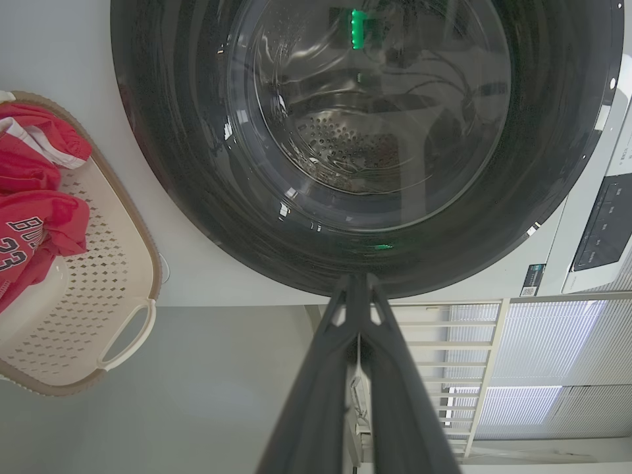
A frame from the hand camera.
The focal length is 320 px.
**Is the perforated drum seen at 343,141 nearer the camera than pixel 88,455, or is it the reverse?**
The perforated drum seen at 343,141

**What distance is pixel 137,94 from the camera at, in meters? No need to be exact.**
Approx. 0.36 meters

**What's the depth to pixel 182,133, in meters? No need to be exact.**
Approx. 0.38 meters

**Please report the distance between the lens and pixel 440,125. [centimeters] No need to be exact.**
Approx. 37 centimeters

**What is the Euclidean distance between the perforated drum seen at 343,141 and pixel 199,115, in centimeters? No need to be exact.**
Approx. 17 centimeters

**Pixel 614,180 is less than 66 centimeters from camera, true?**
Yes

